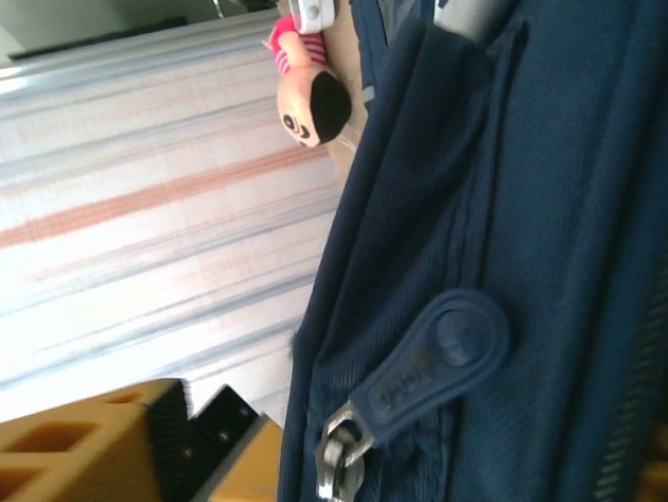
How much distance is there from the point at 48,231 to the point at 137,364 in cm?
26.7

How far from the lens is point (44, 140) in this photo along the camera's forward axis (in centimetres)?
69.3

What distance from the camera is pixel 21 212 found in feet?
2.237

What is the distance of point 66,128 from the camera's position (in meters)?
0.701

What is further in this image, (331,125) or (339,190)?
(339,190)

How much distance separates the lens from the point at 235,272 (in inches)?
29.67

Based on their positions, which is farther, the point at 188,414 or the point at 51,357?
the point at 51,357

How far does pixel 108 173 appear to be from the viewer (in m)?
0.715

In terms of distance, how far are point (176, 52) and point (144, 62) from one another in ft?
0.189

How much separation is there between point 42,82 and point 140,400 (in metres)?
0.813

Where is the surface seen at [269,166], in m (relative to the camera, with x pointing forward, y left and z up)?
(0.776, 0.119, 0.158)

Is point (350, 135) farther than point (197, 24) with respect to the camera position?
No

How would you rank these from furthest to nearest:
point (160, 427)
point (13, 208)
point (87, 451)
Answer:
1. point (13, 208)
2. point (160, 427)
3. point (87, 451)

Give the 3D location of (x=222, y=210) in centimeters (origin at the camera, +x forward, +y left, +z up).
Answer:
(75.5, 20.2, 7.3)

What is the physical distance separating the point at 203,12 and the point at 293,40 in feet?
9.055

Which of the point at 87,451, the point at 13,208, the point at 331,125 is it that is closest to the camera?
the point at 87,451

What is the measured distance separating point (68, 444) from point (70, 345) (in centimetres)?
74.3

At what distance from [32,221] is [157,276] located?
8.57 inches

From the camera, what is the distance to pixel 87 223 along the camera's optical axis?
0.705 m

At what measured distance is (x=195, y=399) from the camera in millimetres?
729

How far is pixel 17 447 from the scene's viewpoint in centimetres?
6.6

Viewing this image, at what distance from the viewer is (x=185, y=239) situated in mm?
738

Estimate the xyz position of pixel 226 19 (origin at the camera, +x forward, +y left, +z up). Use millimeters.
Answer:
(750, 196, 421)
